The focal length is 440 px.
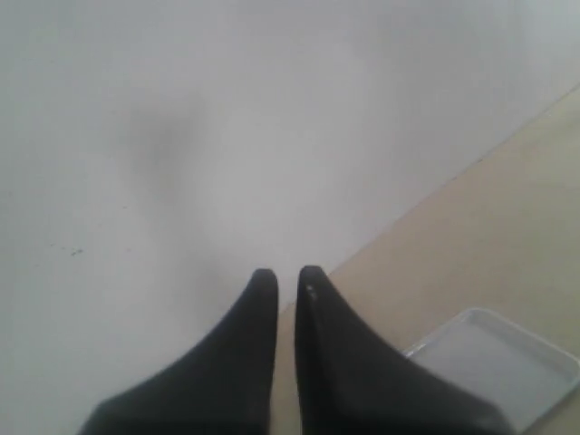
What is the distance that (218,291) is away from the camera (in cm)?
80.5

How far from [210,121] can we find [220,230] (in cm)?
18.9

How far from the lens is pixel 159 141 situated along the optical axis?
0.69 meters

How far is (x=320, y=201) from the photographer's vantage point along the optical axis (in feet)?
2.89

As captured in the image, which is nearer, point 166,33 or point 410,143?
point 166,33

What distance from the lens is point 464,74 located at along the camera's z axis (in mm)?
1009

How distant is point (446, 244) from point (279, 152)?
14.79 inches

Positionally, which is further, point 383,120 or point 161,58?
point 383,120

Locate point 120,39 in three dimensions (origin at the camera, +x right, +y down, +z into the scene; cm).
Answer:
(-23.5, -22.1, 62.9)

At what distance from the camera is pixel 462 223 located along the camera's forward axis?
0.92 m

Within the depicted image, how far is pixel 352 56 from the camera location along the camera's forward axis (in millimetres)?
847

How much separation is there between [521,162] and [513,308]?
48.5 centimetres

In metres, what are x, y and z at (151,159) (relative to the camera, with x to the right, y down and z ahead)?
(-0.210, -0.059, 0.690)

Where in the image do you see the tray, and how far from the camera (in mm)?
(507, 363), 606 mm

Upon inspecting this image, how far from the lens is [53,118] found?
0.61m

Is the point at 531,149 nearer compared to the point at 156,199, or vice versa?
the point at 156,199

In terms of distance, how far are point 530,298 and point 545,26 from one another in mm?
781

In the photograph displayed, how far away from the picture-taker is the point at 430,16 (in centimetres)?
92.3
